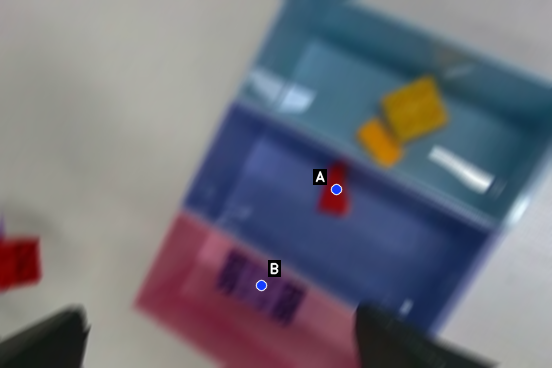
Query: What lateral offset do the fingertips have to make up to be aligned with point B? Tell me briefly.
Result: That's 2.4 cm to the right.
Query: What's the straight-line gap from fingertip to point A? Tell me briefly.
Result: That's about 18.9 cm.
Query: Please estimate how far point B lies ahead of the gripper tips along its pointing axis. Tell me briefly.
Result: 11.5 cm ahead.
